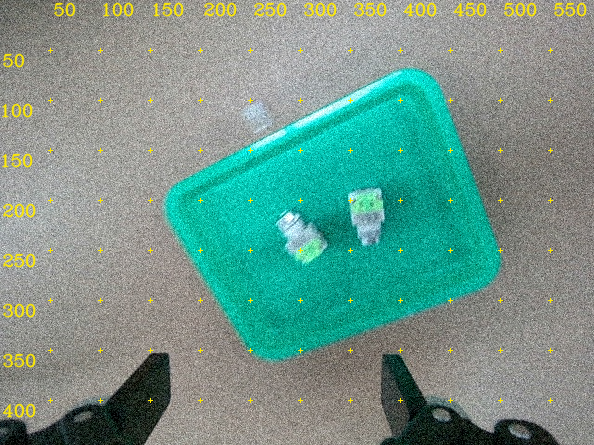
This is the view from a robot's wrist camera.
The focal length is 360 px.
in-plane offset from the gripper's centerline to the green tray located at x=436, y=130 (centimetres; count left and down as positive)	[-15, -14]
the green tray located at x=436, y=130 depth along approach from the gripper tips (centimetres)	22
